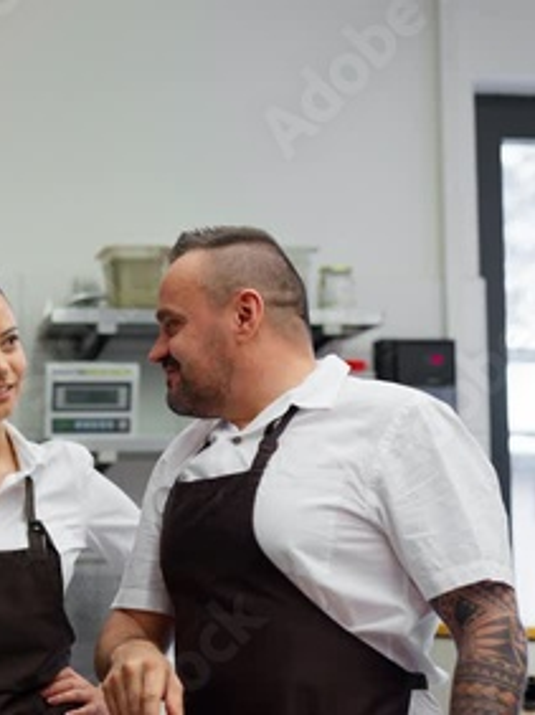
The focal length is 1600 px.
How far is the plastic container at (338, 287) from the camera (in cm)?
367.8
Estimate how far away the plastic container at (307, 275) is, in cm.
359.1
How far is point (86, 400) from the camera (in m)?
3.533
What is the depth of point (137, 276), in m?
3.535
